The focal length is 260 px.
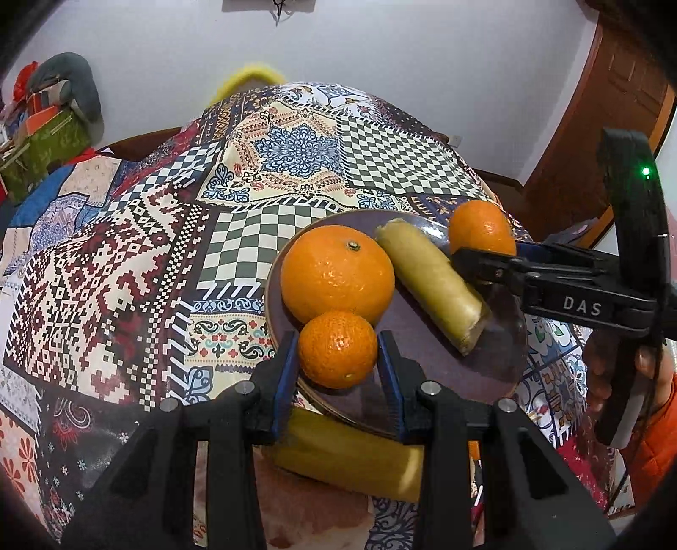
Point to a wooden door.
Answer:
(613,105)

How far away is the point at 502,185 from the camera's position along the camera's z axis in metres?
1.787

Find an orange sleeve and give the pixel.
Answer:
(651, 427)

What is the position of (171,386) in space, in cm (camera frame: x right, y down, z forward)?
(-9.4, 6.3, 11.3)

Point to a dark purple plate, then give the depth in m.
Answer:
(491, 364), 0.149 m

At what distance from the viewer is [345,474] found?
0.290 feet

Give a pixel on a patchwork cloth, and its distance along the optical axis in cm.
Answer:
[127,274], 13.3 cm

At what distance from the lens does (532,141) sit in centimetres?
146.5

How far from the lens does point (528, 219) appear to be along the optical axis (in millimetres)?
1543

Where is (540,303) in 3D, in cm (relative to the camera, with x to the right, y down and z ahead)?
(9.7, 1.5, 9.8)

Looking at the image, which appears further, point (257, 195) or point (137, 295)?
point (257, 195)

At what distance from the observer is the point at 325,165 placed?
29.4 centimetres

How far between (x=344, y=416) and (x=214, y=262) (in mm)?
136

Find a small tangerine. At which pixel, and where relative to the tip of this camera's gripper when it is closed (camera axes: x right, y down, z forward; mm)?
(337, 348), offset (-1, -5, -33)

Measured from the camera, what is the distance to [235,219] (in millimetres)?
217

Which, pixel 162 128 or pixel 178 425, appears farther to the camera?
pixel 162 128

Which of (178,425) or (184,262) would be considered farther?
(184,262)

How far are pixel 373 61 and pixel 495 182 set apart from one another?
1411mm

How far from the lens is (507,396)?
123mm

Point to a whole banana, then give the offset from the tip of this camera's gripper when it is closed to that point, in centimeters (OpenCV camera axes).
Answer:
[347, 456], offset (0.4, 4.5, -3.8)

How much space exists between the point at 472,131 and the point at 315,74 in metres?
1.083

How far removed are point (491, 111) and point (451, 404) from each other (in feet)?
6.187

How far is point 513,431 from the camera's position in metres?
0.049
